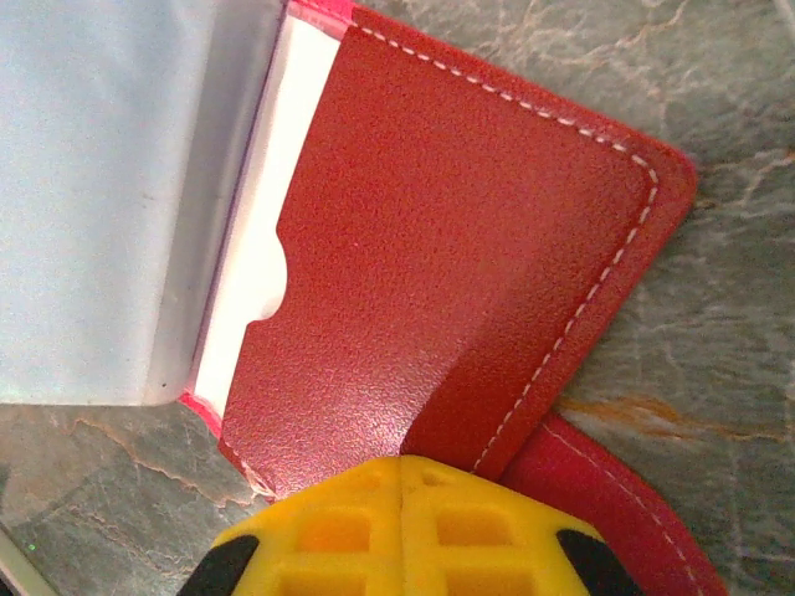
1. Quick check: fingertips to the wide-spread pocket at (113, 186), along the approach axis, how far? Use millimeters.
approximately 24 millimeters
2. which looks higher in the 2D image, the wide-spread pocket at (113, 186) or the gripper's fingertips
the wide-spread pocket at (113, 186)
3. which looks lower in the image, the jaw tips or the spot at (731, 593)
the spot at (731, 593)
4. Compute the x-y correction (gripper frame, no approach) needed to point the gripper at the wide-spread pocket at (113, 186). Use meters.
0.056 meters left, 0.050 meters up
